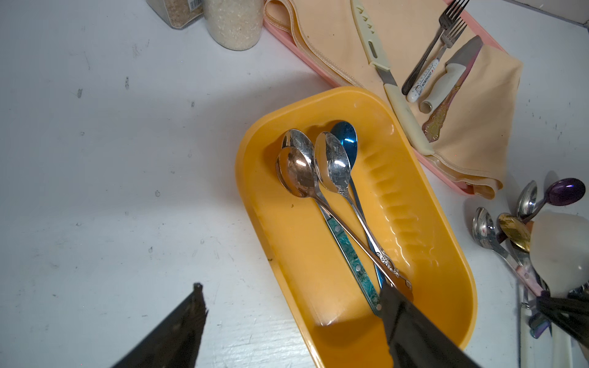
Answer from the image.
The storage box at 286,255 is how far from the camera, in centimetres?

21.7

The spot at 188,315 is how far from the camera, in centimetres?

7.8

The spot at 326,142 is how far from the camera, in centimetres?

20.6

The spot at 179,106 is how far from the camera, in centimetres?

21.7

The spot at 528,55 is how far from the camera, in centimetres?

38.0

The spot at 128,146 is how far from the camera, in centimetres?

19.9

